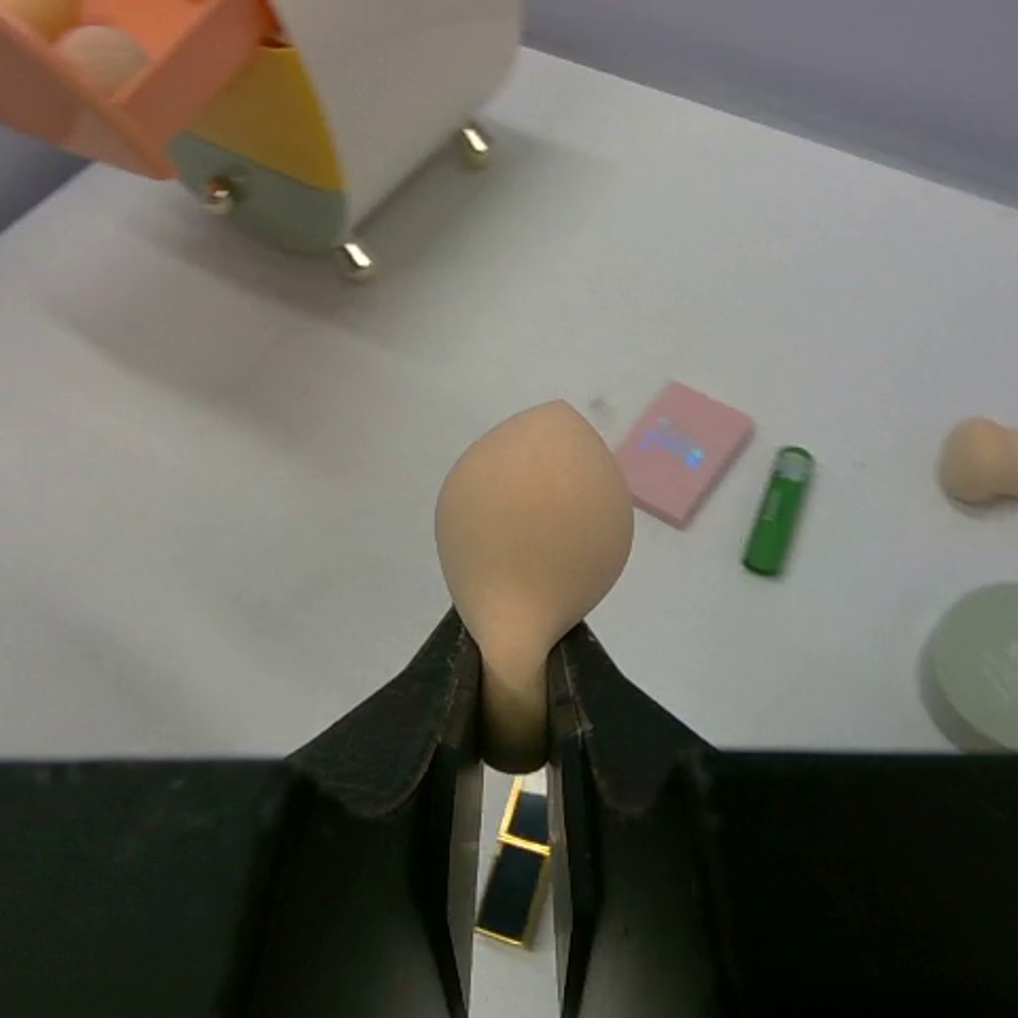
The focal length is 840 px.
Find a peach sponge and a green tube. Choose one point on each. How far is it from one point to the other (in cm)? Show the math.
Peach sponge: at (531, 531), depth ≈ 12.0 cm
Green tube: at (775, 514), depth ≈ 40.2 cm
Gap across the image ≈ 12.3 cm
Depth gap = 40.2 - 12.0 = 28.2 cm
Distance = √(gap across the image² + depth gap²) = √(12.3² + 28.2²) = 30.8 cm
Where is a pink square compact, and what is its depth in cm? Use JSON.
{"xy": [683, 450], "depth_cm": 43.6}
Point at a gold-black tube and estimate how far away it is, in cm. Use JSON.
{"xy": [516, 859], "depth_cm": 33.4}
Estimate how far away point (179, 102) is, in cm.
35.5
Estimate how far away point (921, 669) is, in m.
0.37
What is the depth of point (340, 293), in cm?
54.1
